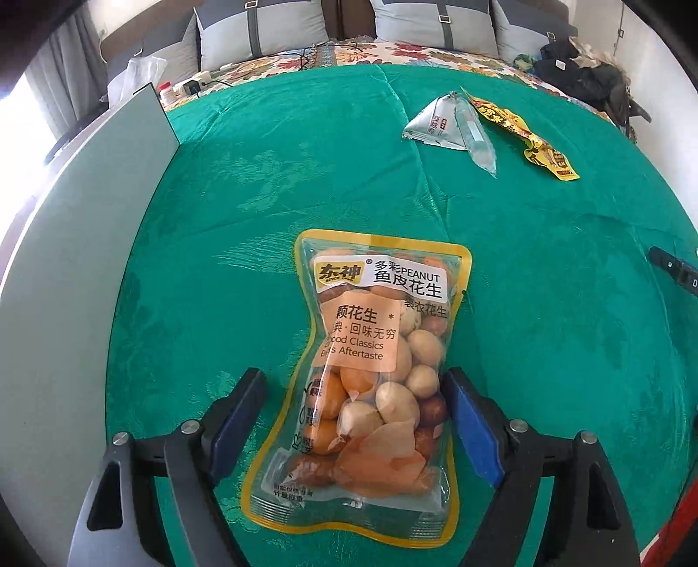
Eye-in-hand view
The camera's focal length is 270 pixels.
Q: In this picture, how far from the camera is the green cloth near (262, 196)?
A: 17.9 cm.
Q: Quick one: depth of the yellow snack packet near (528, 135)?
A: 19.8 cm.
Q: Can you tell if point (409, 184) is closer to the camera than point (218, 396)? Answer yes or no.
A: No.
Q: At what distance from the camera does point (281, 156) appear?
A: 20.2 cm.
